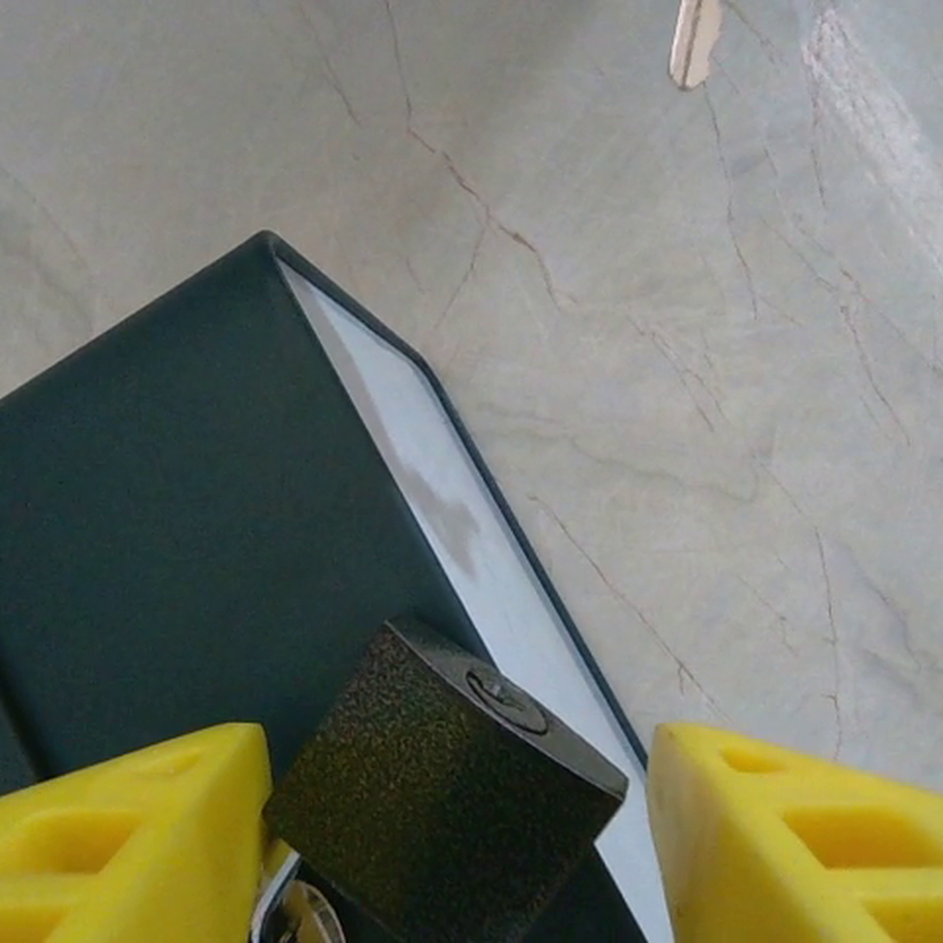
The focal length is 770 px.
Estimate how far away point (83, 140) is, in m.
0.244
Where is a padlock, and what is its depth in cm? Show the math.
Position in the image: (429, 796)
Endpoints: (325, 718), (556, 891)
Apparent size = √((556 - 325)² + (891 - 718)²) = 289 px
Actual size ≈ 2.9 cm
Depth = focal length × actual size / apparent size = 770 × 2.9 / 289 = 7.7 cm
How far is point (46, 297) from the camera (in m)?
0.246
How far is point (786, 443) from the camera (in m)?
0.204
